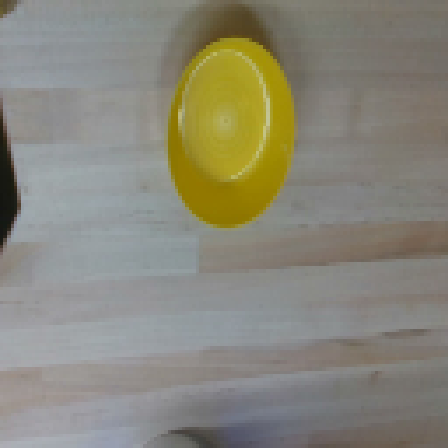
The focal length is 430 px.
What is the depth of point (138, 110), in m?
0.388
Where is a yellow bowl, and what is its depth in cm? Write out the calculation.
Location: (232, 131)
Edge pixels: (169, 133), (292, 133)
Span in the image = 292 - 169 = 123 px
True span ≈ 11.1 cm
Distance = focal length · true span / span in the image = 430 · 11.1 / 123 = 38.8 cm
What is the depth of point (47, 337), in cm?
44.3
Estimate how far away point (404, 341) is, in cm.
53.9
